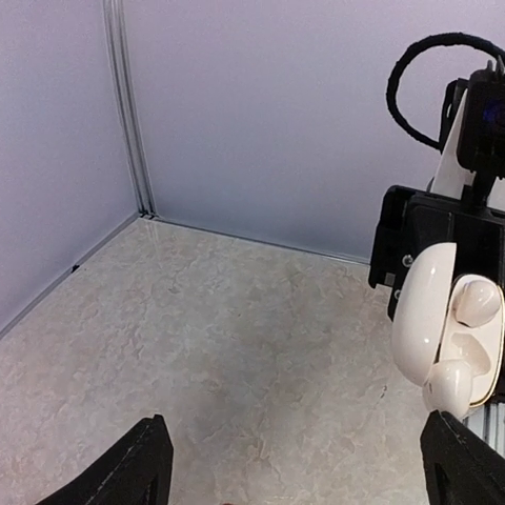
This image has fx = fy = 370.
[INFO] range to the case at (421,316): 10.4 cm
[INFO] end effector lateral offset to the case at (421,316): Right 3.7 cm
[INFO] gripper-frame vertical shift to the case at (421,316): Up 2.5 cm
